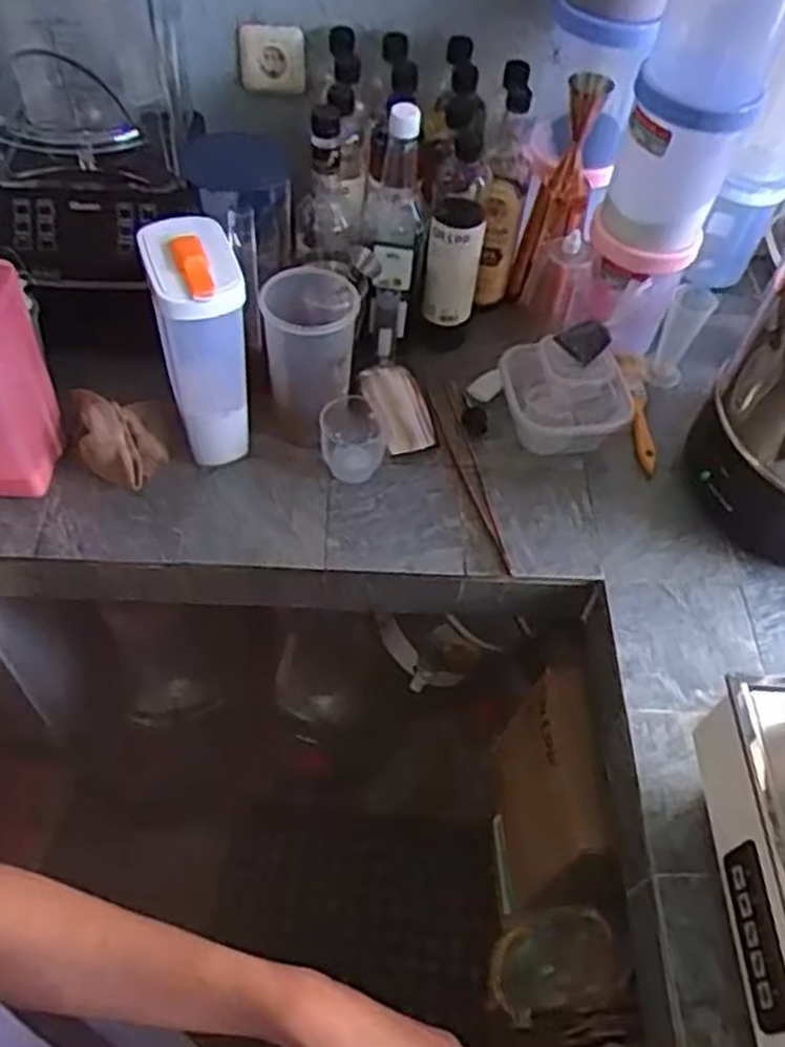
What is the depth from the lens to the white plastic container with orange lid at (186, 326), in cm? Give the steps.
Edge pixels: (179, 216), (236, 460)
True size across the line of sight ~ 25.7 cm
Size in the image = sqrt((236 - 179)**2 + (460 - 216)**2) = 251 px
Focal length ~ 820 px
Depth = focal length * true size / size in the image = 820 * 25.7 / 251 = 84.0 cm
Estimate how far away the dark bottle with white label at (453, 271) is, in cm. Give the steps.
Edge pixels: (461, 197), (443, 328)
True size across the line of sight ~ 15.9 cm
Size in the image = sqrt((461 - 443)**2 + (328 - 197)**2) = 132 px
Depth = focal length * true size / size in the image = 820 * 15.9 / 132 = 98.8 cm
